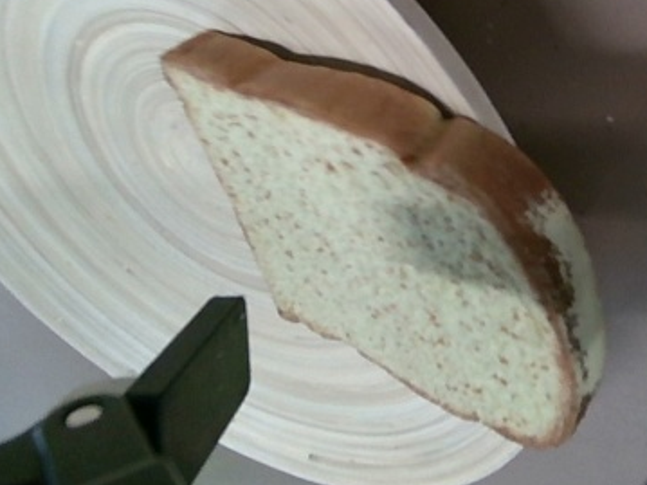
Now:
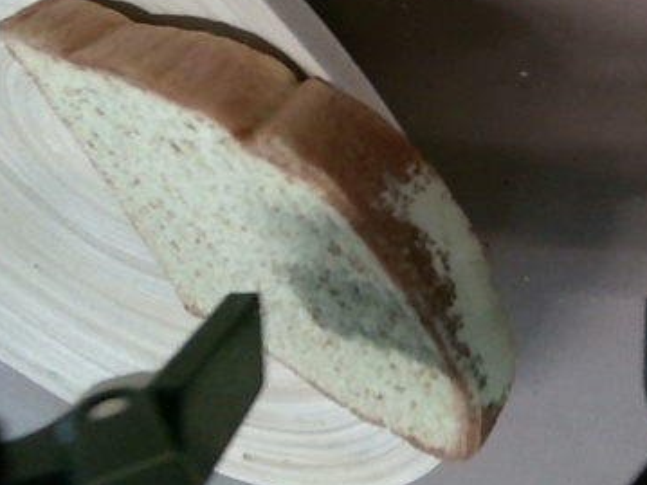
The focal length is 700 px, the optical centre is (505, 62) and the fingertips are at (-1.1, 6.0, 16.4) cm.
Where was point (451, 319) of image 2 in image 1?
[570, 318]
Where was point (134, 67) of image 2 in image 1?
[304, 100]
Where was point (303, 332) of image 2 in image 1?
[413, 332]
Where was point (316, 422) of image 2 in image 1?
[385, 425]
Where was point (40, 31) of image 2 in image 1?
[204, 64]
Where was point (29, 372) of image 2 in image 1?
[111, 369]
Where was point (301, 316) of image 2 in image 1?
[417, 317]
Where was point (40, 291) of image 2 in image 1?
[129, 294]
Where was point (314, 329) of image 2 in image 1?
[427, 328]
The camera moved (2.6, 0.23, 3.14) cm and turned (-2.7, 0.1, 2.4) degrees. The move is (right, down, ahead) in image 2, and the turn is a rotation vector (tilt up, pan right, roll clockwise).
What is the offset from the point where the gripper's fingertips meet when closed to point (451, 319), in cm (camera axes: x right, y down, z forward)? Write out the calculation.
Match in image 1: (570, 318)
Lens distortion: small
With the camera's turn undone = (570, 318) rotated by (2.7, -0.1, -2.4) degrees = (578, 278)
Parallax in x = 578 - 451 = 127 px
Pixels from centre = 578 - 505 = 73 px
Depth = (focal length · move right - pixels from centre · move ahead) / parallax = (700 · 2.6 - 73 · 3.14) / 127 = (1820 - 229.22) / 127 = 1590.78 / 127 = 12.5 cm
Right of the camera = (x - centre x) · depth / focal length = (451 - 505) · 12.5 / 700 = -1.0 cm
Down from the camera = (y - centre y) · depth / focal length = (319 - 62) · 12.5 / 700 = 4.6 cm
Offset = (right, down, depth) - fingertips = (-1.0, 4.6, 12.5) - (-1.1, 6.0, 16.4) = (0.1, -1.4, -3.9) cm
Between the fingers? maybe
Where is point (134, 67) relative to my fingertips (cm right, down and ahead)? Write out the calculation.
Match in image 1: (304, 100)
Lens distortion: small
With the camera's turn undone = (304, 100) rotated by (2.7, -0.1, -2.4) degrees = (304, 75)
Parallax in x = 304 - 134 = 170 px
Pixels from centre = 304 - 505 = -201 px
Depth = (focal length · move right - pixels from centre · move ahead) / parallax = (700 · 2.6 - (-201) · 3.14) / 170 = (1820 - (-631.14)) / 170 = 2451.14 / 170 = 14.4 cm
Right of the camera = (x - centre x) · depth / focal length = (134 - 505) · 14.4 / 700 = -7.6 cm
Down from the camera = (y - centre y) · depth / focal length = (67 - 62) · 14.4 / 700 = 0.1 cm
Offset = (right, down, depth) - fingertips = (-7.6, 0.1, 14.4) - (-1.1, 6.0, 16.4) = (-6.5, -5.9, -2.0) cm
Between the fingers? no
